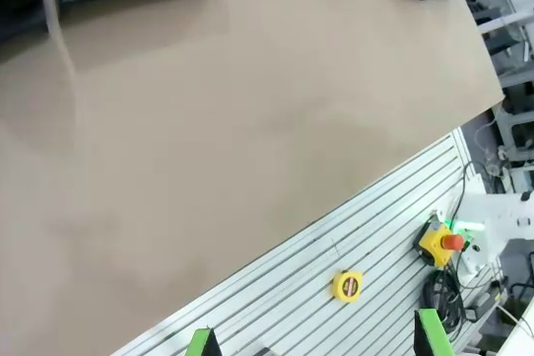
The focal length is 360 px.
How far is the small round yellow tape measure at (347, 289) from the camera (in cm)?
69.7
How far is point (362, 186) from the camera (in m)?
0.551
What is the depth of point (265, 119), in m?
0.461
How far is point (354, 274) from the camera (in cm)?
69.2
